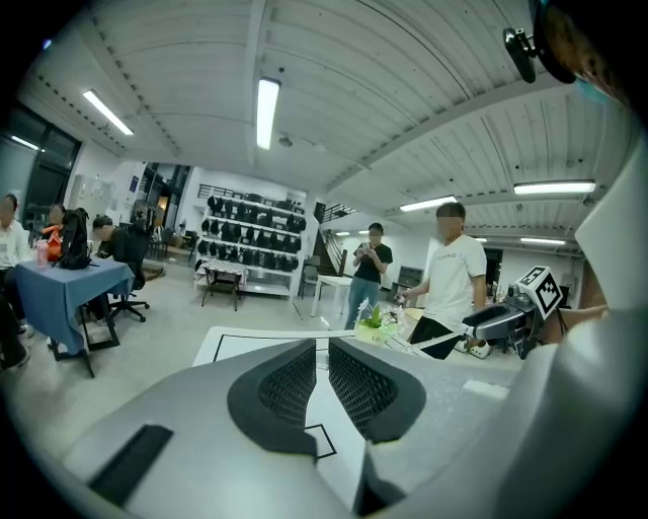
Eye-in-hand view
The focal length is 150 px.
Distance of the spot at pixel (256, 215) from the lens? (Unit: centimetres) 283.4 centimetres
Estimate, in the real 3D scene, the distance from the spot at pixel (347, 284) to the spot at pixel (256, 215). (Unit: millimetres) 2175 millimetres
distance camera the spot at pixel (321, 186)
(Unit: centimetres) 366.1 centimetres
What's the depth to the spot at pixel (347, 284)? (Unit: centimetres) 235.0 centimetres
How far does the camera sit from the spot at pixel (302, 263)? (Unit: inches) 142.7 inches
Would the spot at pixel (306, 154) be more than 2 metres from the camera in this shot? Yes
